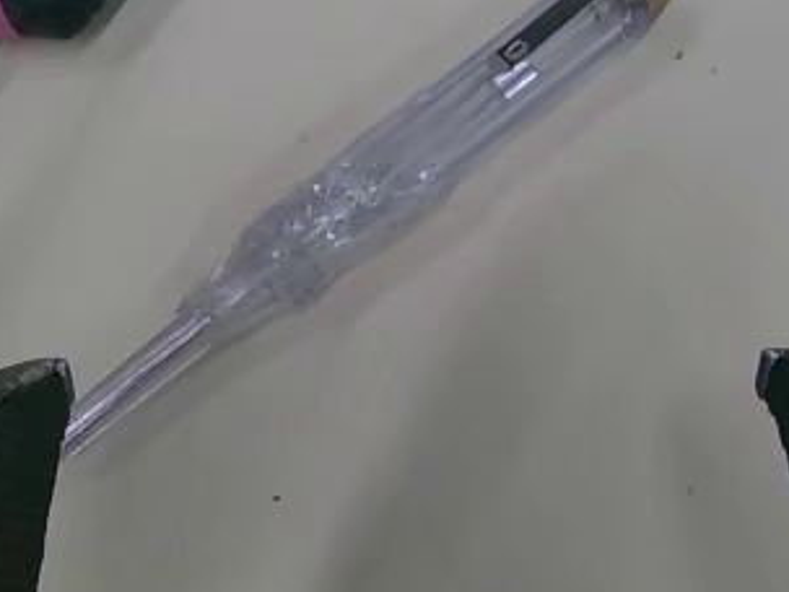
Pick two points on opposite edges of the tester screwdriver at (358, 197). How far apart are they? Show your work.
Actual size ≈ 1.4 cm
Edges: (329, 161), (389, 236)
Size in the image = √((389 - 329)² + (236 - 161)²) = 96 px
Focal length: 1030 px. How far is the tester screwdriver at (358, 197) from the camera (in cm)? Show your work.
Distance from the camera = focal length × actual size / size in the image = 1030 × 1.4 / 96 = 15.0 cm
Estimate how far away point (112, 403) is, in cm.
14.6
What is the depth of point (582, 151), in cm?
14.9
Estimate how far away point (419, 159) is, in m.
0.145
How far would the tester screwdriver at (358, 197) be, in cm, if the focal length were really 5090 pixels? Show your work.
Distance from the camera = focal length × actual size / size in the image = 5090 × 1.4 / 96 = 74.2 cm
